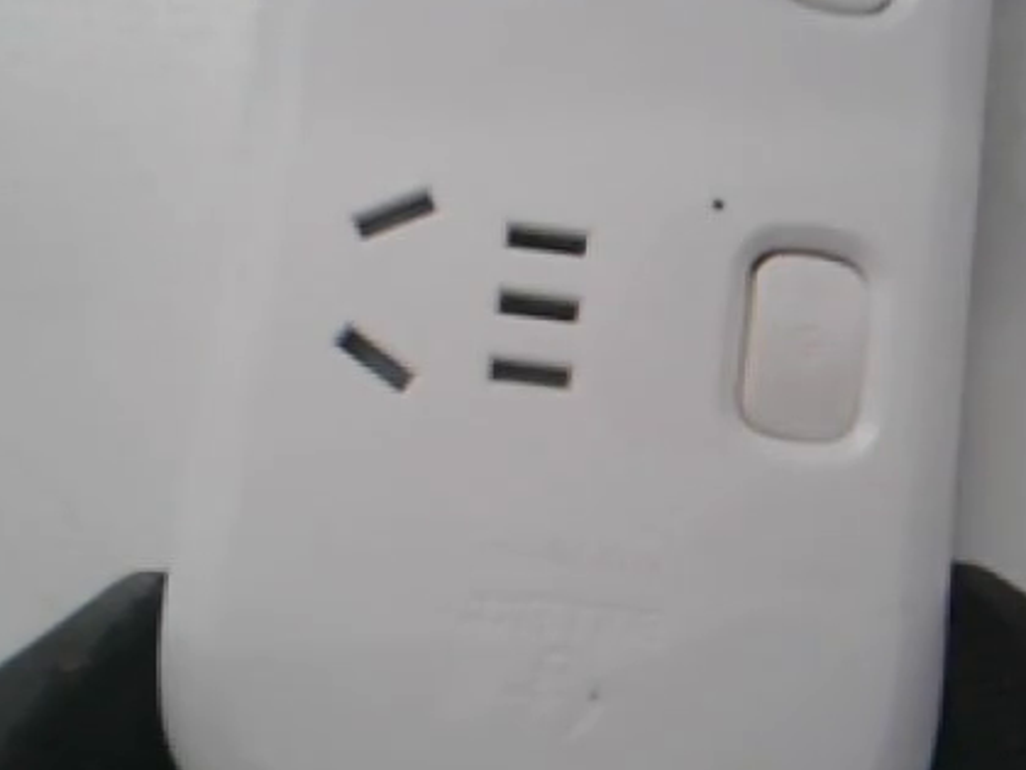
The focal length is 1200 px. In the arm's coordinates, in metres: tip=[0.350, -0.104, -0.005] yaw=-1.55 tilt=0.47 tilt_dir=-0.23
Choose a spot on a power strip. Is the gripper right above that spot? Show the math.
Power strip: pixel (572, 587)
Going straight down, the gripper lands at: (559, 704)
Gap right in the image ≈ -0.001 m
Gap up in the image ≈ 0.013 m
Image right, in the arm's axes = (cos(yaw), sin(yaw)) = (cos(-1.55), sin(-1.55)) = (0.021, -1.000)
Image up, in the arm's axes = (-sin(yaw), cos(yaw)) = (1.000, 0.021)
Move = gap right × image right + gap up × image up = -0.001 × (0.021, -1.000) + 0.013 × (1.000, 0.021) = (0.013, 0.001) m
New position = tip + move = (0.350, -0.104) + (0.013, 0.001) = (0.363, -0.103) m
Length of the move = √(0.013² + 0.001²) = 0.013 m
Lined up (within 0.02 m)? 0.013 < 0.02, so yes
